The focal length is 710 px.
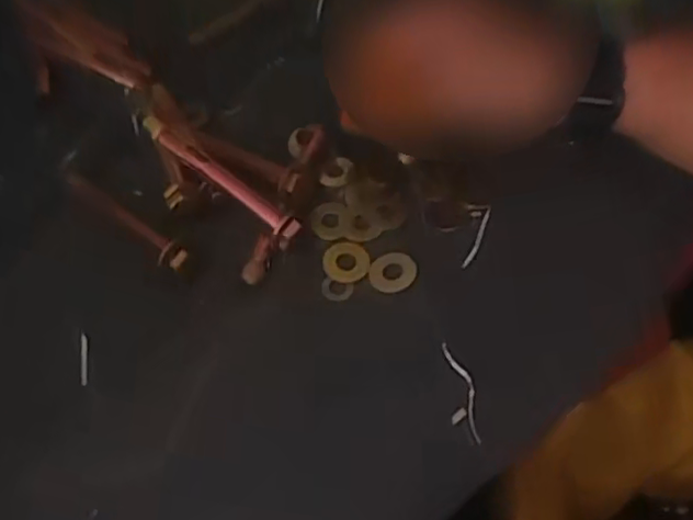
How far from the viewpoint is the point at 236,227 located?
373 millimetres

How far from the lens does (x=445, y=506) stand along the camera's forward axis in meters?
0.297

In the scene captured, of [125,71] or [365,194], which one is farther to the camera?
[125,71]

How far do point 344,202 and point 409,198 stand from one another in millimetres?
36

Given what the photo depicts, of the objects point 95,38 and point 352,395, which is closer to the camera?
point 352,395

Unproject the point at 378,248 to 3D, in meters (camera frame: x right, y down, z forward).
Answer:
(0.017, -0.006, 0.370)

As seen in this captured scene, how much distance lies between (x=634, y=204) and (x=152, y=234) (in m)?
0.262

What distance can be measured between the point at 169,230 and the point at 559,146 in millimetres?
210

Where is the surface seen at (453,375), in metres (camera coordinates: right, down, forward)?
(0.048, 0.052, 0.321)

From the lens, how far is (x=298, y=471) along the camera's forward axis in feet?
1.047

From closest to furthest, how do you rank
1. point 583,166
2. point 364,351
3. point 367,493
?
point 367,493, point 364,351, point 583,166

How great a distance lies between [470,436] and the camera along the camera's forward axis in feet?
1.008

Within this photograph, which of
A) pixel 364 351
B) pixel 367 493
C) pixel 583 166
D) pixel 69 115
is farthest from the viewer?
pixel 69 115

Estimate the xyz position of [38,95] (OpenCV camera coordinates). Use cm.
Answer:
(-19.8, -10.5, 45.8)

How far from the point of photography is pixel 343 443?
1.054ft

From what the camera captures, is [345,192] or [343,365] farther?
[345,192]

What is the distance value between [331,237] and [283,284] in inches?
1.53

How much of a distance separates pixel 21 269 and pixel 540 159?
276 millimetres

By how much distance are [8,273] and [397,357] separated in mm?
204

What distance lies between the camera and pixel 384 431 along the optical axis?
1.039ft

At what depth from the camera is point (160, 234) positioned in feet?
1.236

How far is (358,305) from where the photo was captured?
351mm

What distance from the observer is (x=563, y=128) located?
0.359 metres
